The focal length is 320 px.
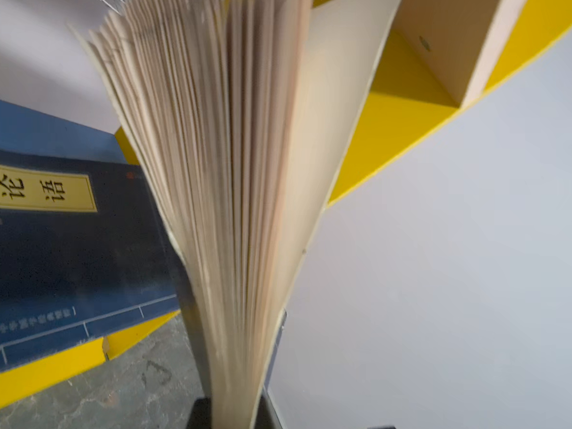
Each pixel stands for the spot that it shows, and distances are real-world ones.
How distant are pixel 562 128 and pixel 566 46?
107 mm

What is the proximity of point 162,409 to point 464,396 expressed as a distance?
46.3 centimetres

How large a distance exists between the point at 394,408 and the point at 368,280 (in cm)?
20.1

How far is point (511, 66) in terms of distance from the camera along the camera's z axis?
0.23 m

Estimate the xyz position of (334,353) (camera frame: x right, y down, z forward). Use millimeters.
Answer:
(82, 236, 605)

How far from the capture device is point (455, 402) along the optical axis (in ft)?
1.83

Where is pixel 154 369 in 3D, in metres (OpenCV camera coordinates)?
(-0.171, 0.189, 0.389)

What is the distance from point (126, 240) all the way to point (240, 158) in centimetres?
21.7

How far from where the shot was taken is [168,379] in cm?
40.0

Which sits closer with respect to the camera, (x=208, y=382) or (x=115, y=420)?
(x=208, y=382)

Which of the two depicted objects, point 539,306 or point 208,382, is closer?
point 208,382

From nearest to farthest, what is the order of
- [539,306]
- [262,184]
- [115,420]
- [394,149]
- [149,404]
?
[262,184]
[394,149]
[115,420]
[149,404]
[539,306]

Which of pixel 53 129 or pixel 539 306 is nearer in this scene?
pixel 53 129

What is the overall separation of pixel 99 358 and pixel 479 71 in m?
0.39

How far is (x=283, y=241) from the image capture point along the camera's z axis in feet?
0.25

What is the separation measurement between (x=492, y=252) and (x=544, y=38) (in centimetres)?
40.4

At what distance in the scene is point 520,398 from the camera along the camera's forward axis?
0.54 metres

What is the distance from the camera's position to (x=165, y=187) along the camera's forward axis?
0.07 m

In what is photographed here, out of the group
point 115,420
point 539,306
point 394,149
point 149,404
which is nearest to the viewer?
point 394,149

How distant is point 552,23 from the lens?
222 millimetres

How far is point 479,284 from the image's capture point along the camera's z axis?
56.4 cm

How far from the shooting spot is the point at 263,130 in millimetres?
71

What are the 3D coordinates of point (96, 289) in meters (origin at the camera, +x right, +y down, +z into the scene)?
(-0.131, 0.048, 0.202)
